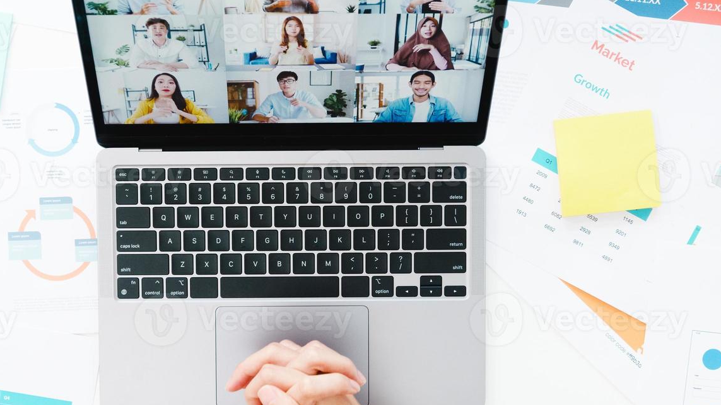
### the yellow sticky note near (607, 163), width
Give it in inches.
3.0 in

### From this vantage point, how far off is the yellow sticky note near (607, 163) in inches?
22.8 in

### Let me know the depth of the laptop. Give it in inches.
21.9 in

